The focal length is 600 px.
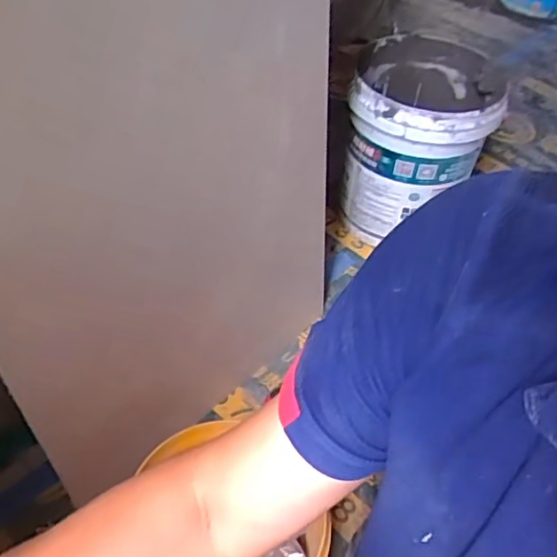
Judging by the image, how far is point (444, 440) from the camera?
282mm

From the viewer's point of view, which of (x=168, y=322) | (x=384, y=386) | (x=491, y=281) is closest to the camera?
(x=491, y=281)

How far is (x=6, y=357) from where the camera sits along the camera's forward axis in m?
0.757

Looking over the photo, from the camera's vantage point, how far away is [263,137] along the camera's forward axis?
94.6 cm

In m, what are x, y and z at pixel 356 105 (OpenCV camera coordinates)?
(0.156, -0.342, 1.185)

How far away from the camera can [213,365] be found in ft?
3.728

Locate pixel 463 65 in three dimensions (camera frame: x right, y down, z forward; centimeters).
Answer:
(41.4, -47.8, 133.9)

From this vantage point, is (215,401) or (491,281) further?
(215,401)

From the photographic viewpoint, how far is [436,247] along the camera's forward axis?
294 millimetres

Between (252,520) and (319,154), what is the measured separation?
2.488ft

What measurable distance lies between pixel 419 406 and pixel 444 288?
0.191ft

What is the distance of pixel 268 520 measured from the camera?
1.223 ft

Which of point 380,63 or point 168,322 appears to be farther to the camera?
point 380,63

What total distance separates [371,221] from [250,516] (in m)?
1.033

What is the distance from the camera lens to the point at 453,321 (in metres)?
0.269

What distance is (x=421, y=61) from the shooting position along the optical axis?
135.5 cm

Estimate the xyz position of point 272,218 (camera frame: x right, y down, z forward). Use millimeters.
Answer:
(-10, -107, 1072)

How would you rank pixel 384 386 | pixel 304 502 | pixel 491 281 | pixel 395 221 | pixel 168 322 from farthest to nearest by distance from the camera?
pixel 395 221, pixel 168 322, pixel 304 502, pixel 384 386, pixel 491 281

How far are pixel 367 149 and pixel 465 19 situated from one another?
1.538m

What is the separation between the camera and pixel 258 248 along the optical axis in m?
1.099

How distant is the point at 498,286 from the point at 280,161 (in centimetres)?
76.9

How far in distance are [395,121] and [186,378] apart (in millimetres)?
623

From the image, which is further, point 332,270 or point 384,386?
point 332,270
